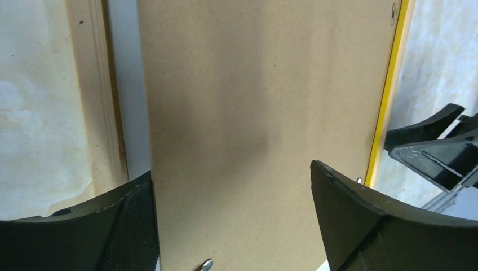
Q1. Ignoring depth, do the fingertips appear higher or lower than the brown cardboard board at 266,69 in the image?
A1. The fingertips are lower in the image.

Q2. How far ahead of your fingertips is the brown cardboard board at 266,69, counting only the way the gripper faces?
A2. The brown cardboard board at 266,69: 2.2 inches.

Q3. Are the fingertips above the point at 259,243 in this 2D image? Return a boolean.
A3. True.

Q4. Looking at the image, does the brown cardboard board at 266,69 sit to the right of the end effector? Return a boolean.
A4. true

